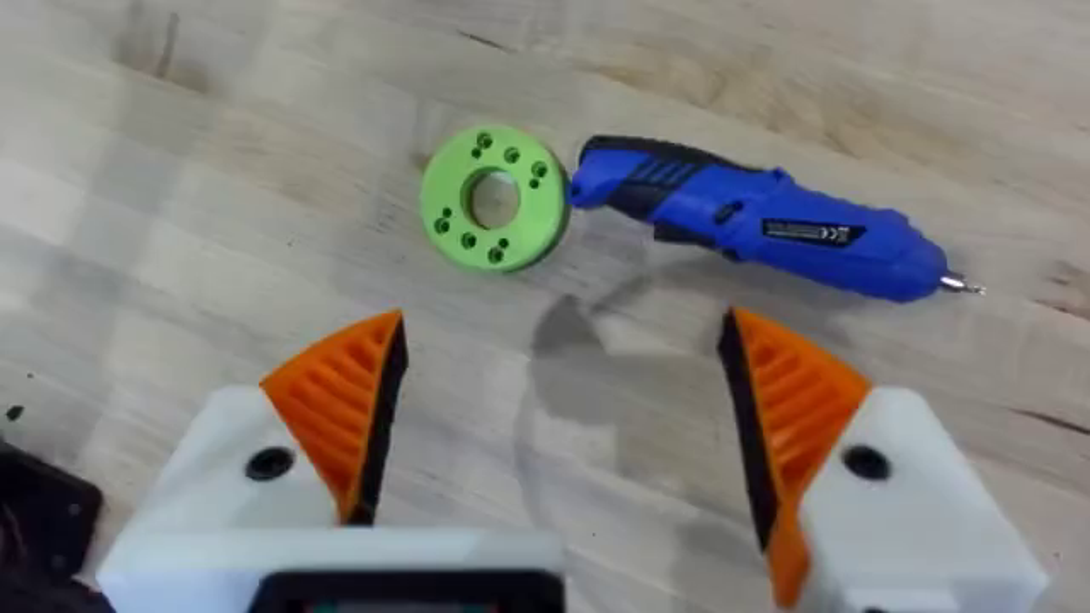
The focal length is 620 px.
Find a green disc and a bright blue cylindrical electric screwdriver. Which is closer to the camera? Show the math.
Green disc: at (489, 150), depth ≈ 37.3 cm
Bright blue cylindrical electric screwdriver: at (717, 205), depth ≈ 31.9 cm
Compare the depths: 31.9 < 37.3
Closer to the camera: bright blue cylindrical electric screwdriver
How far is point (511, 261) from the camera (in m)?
0.37
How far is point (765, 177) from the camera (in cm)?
32.4
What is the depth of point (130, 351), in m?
0.44
